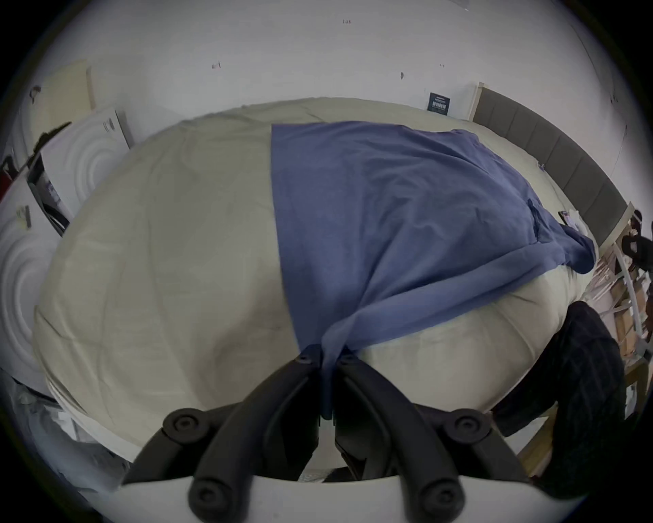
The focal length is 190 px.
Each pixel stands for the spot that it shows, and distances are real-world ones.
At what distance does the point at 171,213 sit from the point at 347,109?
0.60 meters

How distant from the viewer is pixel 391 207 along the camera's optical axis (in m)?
0.21

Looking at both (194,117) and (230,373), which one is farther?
(194,117)

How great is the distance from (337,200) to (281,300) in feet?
0.42

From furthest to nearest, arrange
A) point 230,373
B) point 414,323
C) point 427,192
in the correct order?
point 427,192 → point 414,323 → point 230,373

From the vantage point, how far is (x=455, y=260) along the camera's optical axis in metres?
0.17

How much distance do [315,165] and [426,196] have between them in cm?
15.8

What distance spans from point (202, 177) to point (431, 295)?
1.088 feet

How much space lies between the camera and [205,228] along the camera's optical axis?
0.18m

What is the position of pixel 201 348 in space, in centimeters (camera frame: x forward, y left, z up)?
(11.8, 9.5, -6.5)

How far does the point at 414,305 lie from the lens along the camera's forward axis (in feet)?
0.45

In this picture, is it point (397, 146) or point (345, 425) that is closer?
point (345, 425)

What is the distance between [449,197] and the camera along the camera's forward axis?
229mm

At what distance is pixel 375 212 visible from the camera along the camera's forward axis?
205 millimetres

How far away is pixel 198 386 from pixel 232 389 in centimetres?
2.8

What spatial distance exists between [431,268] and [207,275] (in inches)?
8.12

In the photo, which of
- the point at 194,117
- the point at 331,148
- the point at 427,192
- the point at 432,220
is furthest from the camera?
the point at 194,117

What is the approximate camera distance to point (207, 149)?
0.30 meters

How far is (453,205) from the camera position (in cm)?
22.1

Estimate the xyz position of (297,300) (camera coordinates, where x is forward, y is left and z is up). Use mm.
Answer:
(149, 23, -30)

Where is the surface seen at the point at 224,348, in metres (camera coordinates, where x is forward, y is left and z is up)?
(0.121, 0.075, -0.063)

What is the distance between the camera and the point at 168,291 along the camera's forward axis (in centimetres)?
14.0

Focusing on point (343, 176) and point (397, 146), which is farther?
point (397, 146)
